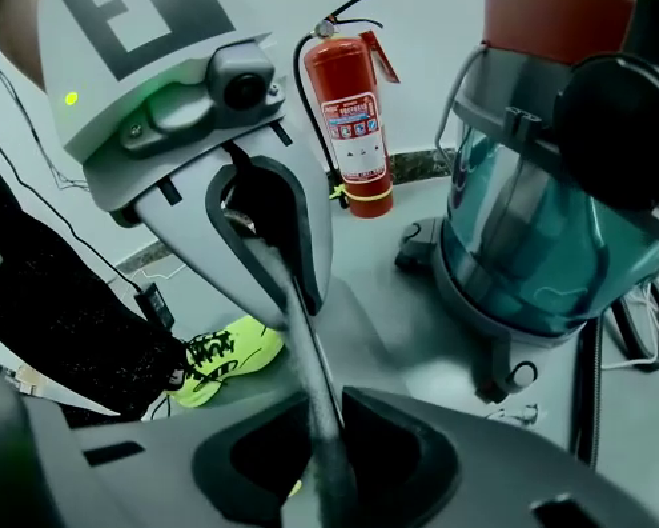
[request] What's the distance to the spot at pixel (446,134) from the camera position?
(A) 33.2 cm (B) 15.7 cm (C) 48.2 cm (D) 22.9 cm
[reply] C
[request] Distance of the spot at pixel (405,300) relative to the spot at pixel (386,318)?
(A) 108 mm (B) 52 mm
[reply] B
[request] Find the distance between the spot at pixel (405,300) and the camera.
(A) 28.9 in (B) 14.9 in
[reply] B
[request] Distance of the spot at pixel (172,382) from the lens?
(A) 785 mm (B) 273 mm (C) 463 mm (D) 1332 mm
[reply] B
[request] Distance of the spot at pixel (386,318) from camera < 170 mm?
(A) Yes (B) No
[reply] B
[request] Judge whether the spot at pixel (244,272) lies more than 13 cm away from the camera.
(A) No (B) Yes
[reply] A
